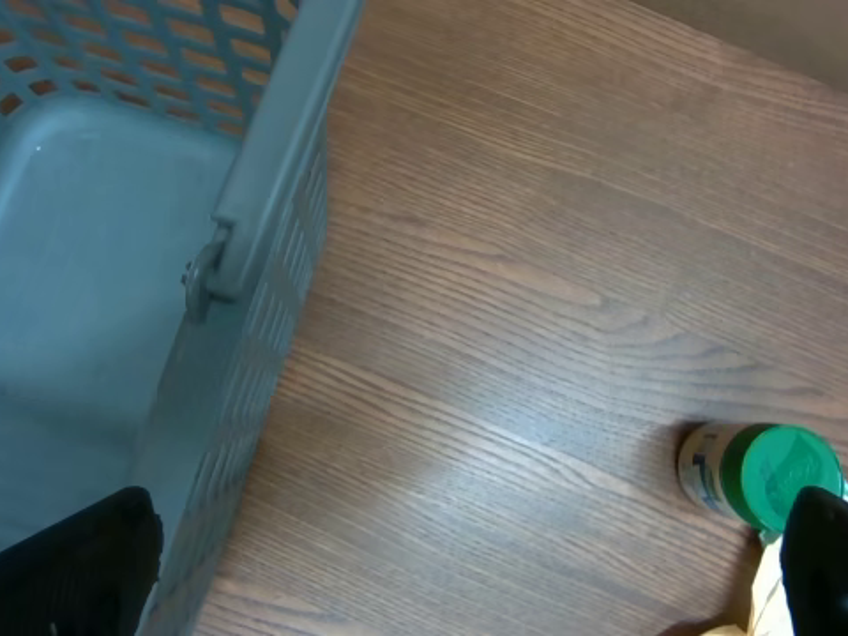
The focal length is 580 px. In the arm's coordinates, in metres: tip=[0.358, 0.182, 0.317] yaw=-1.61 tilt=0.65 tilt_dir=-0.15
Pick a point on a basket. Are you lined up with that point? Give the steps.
Basket: at (99, 158)
Going straight down, the gripper lands at: (401, 449)
Gap right in the picture ≈ -0.228 m
Gap up in the picture ≈ 0.207 m
Picture right, in the arm's axes = (cos(yaw), sin(yaw)) = (cos(-1.61), sin(-1.61)) = (-0.039, -0.999)
Picture up, in the arm's axes = (-sin(yaw), cos(yaw)) = (0.999, -0.039)
Move = gap right · picture right + gap up · picture up = -0.228 · (-0.039, -0.999) + 0.207 · (0.999, -0.039) = (0.216, 0.220) m
Goal = tip + move = (0.358, 0.182) + (0.216, 0.220) = (0.574, 0.402) m
Length of the move = √(0.216² + 0.220²) = 0.308 m
Lined up (within 0.02 m)? 0.308 ≥ 0.02, so no
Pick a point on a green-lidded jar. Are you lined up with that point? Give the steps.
Green-lidded jar: at (748, 461)
Going straight down, the gripper lands at: (401, 449)
Gap right in the picture ≈ 0.173 m
Gap up in the picture ≈ 0.000 m
Picture right, in the arm's axes = (cos(yaw), sin(yaw)) = (cos(-1.61), sin(-1.61)) = (-0.039, -0.999)
Picture up, in the arm's axes = (-sin(yaw), cos(yaw)) = (0.999, -0.039)
Move = gap right · picture right + gap up · picture up = 0.173 · (-0.039, -0.999) + 0.000 · (0.999, -0.039) = (-0.007, -0.173) m
Goal = tip + move = (0.358, 0.182) + (-0.007, -0.173) = (0.351, 0.009) m
Length of the move = √((-0.007)² + (-0.173)²) = 0.173 m
Lined up (within 0.02 m)? 0.173 ≥ 0.02, so no
